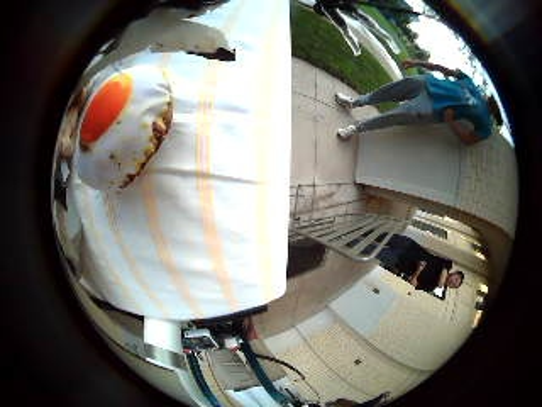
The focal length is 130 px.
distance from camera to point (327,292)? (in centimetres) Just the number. 189.2
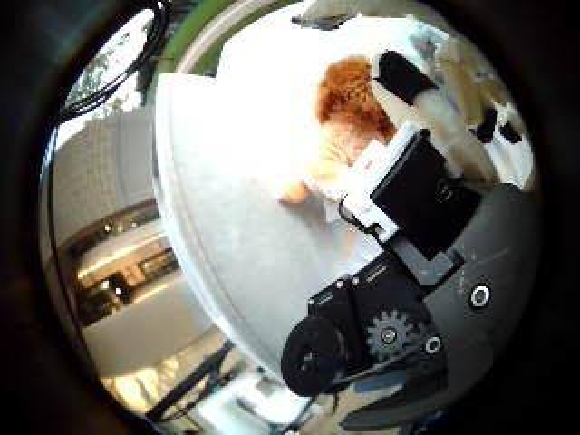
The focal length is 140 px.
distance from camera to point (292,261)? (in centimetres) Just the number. 11.2
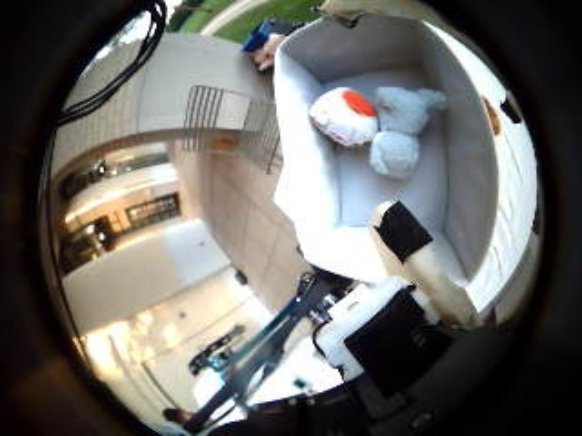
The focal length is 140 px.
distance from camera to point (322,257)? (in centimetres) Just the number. 19.6
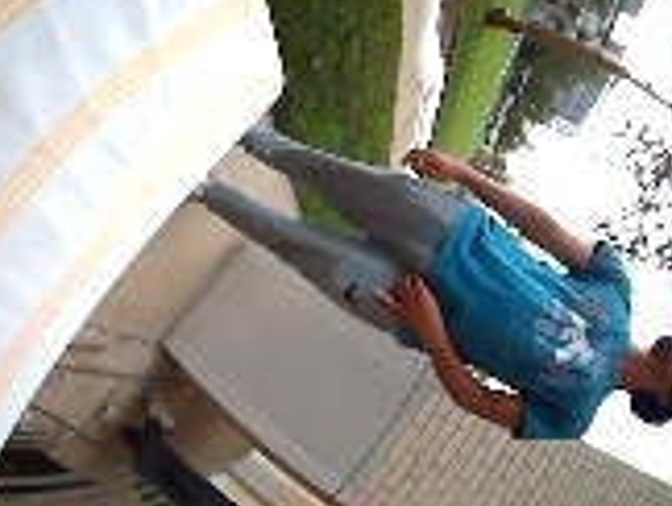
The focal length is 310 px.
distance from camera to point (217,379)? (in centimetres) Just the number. 148.8
